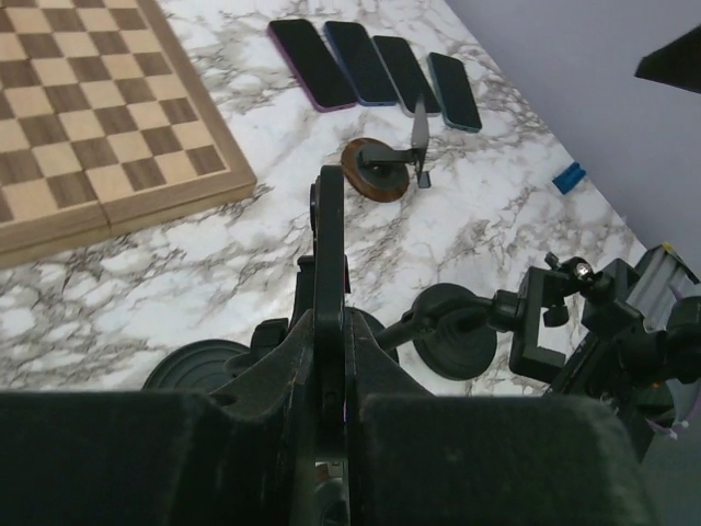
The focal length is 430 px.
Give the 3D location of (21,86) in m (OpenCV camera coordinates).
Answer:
(-0.290, -0.159, 0.371)

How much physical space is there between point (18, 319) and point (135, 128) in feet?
0.64

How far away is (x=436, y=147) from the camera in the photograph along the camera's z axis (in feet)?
2.02

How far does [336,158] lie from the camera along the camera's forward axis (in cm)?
52.6

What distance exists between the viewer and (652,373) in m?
0.54

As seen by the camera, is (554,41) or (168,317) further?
(554,41)

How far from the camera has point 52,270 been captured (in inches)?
13.64

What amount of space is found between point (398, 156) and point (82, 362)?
0.39m

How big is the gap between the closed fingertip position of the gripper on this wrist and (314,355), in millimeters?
46

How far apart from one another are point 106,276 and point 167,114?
17.2cm

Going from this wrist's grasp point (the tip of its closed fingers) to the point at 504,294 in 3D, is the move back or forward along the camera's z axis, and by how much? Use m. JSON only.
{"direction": "forward", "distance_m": 0.116}

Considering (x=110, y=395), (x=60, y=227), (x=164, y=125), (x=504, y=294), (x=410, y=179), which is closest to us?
(x=110, y=395)

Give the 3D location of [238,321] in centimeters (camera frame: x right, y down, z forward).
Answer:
(-10.6, 4.9, 39.5)

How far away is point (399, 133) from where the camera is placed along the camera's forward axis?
0.59 m

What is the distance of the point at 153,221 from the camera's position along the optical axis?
39.0 cm

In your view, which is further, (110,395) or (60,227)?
(60,227)

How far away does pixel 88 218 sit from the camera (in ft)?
1.15

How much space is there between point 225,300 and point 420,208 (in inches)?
10.95

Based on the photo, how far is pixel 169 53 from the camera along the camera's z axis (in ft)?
1.49

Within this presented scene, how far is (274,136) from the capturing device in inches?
19.65

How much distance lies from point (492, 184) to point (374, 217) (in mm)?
229

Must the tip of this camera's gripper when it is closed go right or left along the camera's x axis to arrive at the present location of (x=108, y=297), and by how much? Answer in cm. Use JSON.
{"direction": "left", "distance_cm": 19.8}

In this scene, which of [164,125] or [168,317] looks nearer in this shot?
[168,317]

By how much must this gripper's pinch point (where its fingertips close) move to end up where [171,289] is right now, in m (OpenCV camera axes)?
(-0.156, 0.000, 0.231)

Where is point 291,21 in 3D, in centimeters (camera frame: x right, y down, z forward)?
(-8.4, -33.8, 58.3)

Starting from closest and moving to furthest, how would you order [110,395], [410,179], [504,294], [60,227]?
[110,395] < [504,294] < [60,227] < [410,179]

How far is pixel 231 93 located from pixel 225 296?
251 millimetres
